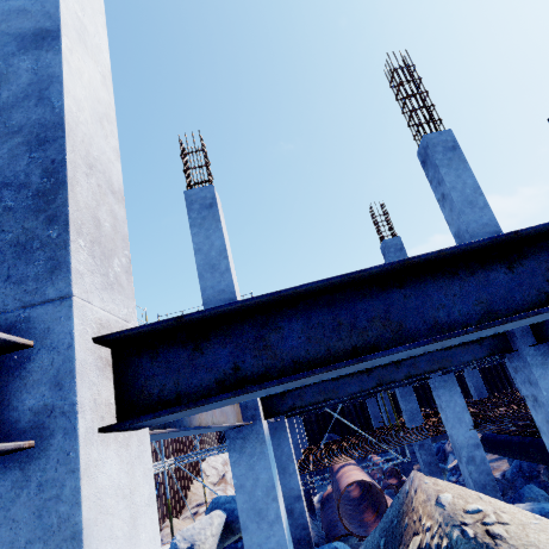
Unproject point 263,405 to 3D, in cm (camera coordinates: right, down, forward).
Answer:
(-15, 219, 638)

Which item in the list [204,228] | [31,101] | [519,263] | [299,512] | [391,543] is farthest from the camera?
[299,512]

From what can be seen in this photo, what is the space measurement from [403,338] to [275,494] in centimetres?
502

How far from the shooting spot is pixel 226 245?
7.28 m

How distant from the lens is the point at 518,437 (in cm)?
1113

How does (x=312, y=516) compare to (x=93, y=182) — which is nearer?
(x=93, y=182)

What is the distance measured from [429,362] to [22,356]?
614cm

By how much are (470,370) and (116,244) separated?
2183 cm

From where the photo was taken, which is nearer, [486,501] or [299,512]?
[486,501]

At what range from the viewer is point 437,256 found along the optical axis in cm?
163

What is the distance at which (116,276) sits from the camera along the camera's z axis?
6.65 ft

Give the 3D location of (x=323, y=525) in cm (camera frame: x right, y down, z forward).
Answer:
(157, 781, 1178)

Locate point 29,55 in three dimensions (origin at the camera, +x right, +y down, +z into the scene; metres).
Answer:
(-1.26, -1.14, 2.08)

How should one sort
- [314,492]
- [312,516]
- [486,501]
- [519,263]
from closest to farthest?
[519,263] < [486,501] < [312,516] < [314,492]

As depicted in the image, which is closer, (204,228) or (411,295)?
(411,295)

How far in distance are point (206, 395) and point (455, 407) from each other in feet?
35.0

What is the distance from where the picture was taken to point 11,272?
1640 mm

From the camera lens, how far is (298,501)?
32.7ft

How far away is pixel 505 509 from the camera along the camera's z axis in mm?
2735

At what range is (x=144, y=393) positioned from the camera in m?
1.69

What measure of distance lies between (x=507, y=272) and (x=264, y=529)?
5.44 m

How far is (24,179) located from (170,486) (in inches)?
712

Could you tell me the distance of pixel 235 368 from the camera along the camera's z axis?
1.68 metres
